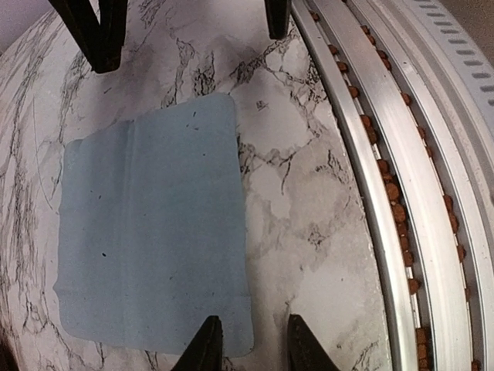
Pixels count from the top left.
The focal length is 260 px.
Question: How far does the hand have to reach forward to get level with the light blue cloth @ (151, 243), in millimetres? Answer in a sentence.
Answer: Only counting the approach direction, the light blue cloth @ (151, 243) is forward of the fingertip plane by 41 millimetres.

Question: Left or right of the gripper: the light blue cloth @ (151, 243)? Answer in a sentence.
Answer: To reach the light blue cloth @ (151, 243), the hand has to go left.

